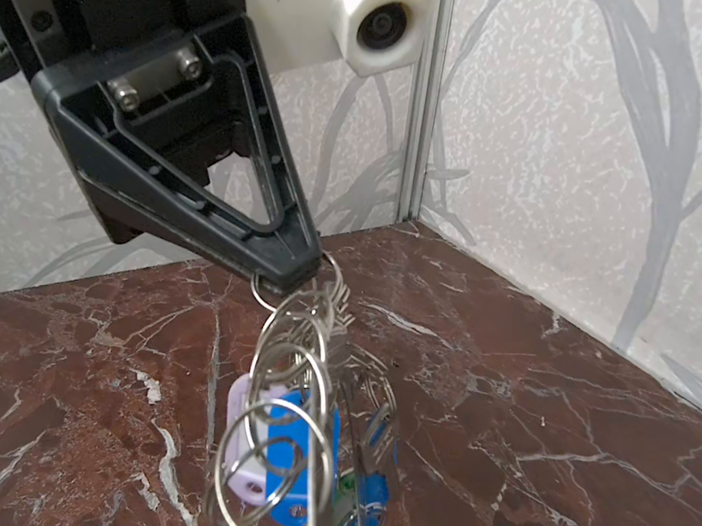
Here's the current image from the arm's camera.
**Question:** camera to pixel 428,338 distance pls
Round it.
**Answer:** Looks like 57 cm.

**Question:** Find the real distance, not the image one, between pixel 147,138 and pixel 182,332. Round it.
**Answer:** Around 42 cm.

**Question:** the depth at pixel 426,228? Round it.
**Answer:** That's 83 cm.

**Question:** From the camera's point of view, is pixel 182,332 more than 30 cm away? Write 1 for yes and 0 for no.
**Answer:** 1

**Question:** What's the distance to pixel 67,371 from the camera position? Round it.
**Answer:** Close to 47 cm.

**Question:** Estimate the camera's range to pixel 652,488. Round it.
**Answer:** About 43 cm from the camera.

